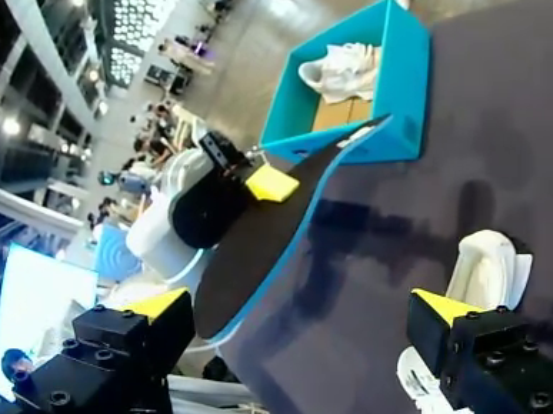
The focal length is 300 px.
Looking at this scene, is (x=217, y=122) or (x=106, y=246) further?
(x=217, y=122)

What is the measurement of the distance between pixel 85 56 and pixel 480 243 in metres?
8.53

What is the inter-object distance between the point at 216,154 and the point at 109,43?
8226mm

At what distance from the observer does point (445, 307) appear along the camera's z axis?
0.282 feet

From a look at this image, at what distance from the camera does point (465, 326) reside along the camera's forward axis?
69 mm

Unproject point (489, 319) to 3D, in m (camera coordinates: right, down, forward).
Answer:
(0.062, 0.035, 0.069)

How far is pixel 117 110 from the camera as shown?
6.51 metres

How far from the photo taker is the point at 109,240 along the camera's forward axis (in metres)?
2.79

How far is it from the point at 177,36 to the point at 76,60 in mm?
2844

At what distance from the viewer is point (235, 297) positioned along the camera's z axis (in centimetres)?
16.7

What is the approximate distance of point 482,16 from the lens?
0.40 metres

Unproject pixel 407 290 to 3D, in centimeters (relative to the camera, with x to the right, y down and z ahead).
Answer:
(21.1, 14.0, 44.5)

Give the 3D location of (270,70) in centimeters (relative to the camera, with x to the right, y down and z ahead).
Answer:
(-9.1, -166.5, 342.3)

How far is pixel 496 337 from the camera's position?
61 mm

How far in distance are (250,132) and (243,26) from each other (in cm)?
335.0

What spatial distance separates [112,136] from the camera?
256.34 inches

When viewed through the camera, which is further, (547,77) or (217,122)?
(217,122)

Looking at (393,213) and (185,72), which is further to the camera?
(185,72)

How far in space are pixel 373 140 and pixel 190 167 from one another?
0.979ft

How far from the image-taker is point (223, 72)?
5151 millimetres

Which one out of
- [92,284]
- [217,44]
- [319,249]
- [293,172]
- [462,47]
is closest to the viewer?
[293,172]

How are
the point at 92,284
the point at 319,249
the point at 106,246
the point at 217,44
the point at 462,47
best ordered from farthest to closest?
the point at 217,44, the point at 106,246, the point at 92,284, the point at 319,249, the point at 462,47

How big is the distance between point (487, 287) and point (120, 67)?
8295mm
